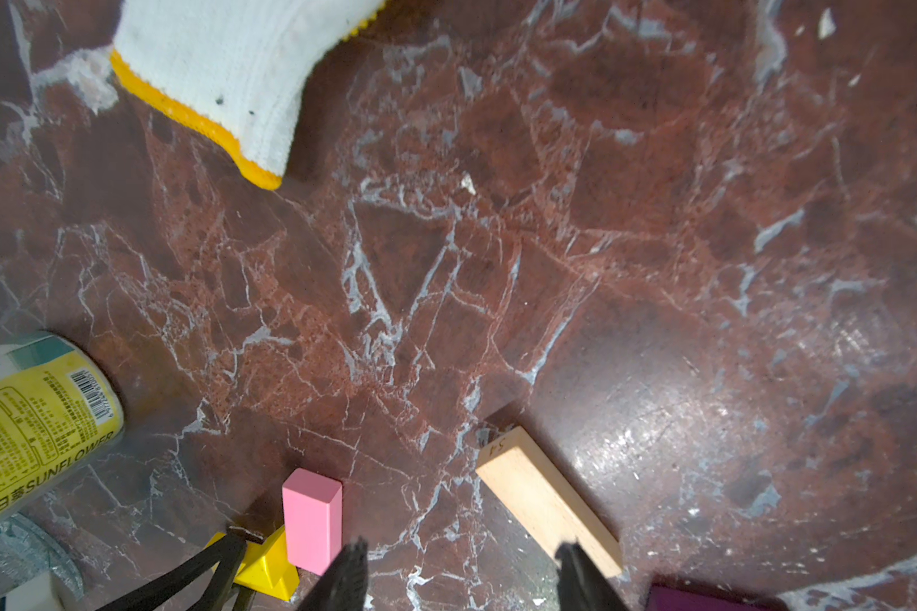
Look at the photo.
Depth to the pink block located at 312,518, please.
(1) 22.1 inches
(2) 8.3 inches
(3) 13.5 inches
2
How far am I from the tan block located at 545,500, measured at the fingertips?
(1) 3.2 inches
(2) 1.8 inches
1
How much do the fingers need to go left or right to get in line with the white glove located at 232,77?
(1) left by 3.1 inches
(2) right by 3.1 inches
1
I need to center on the pink block located at 312,518. Shift left or right?
(1) right
(2) left
2
How far from the camera would you say the white glove located at 232,77 is?
(1) 5.2 inches
(2) 9.1 inches
1
